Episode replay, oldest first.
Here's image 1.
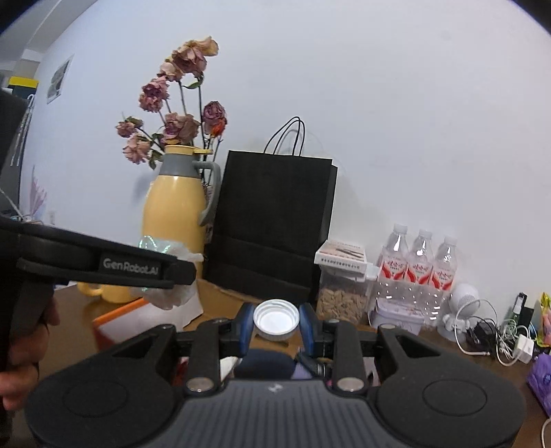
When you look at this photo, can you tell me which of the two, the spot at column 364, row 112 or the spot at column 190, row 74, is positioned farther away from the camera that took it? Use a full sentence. As for the spot at column 364, row 112 and the spot at column 190, row 74, the farther away is the spot at column 190, row 74.
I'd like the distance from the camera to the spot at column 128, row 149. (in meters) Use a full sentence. From where the picture was taken, the spot at column 128, row 149 is about 0.49 m away.
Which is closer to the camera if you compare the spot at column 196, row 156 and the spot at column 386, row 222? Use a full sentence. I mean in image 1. Comparing the spot at column 196, row 156 with the spot at column 386, row 222, the nearer to the camera is the spot at column 196, row 156.
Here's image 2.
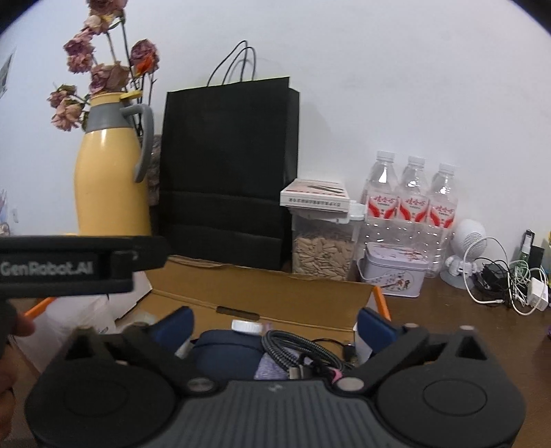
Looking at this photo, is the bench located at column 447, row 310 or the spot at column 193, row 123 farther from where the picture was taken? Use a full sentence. Comparing how far the bench located at column 447, row 310 and the spot at column 193, row 123 are from the camera, the farther is the spot at column 193, row 123.
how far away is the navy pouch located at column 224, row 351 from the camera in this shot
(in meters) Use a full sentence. The navy pouch located at column 224, row 351 sits 0.18 m from the camera.
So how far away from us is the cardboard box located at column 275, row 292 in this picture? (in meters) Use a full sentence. Measured from the camera, the cardboard box located at column 275, row 292 is 0.30 m away.
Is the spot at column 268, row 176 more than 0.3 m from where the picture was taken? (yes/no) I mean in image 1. yes
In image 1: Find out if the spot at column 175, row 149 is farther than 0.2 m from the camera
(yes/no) yes
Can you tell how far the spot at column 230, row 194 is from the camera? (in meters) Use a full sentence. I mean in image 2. Relative to the camera, the spot at column 230, row 194 sits at a depth of 0.42 m.
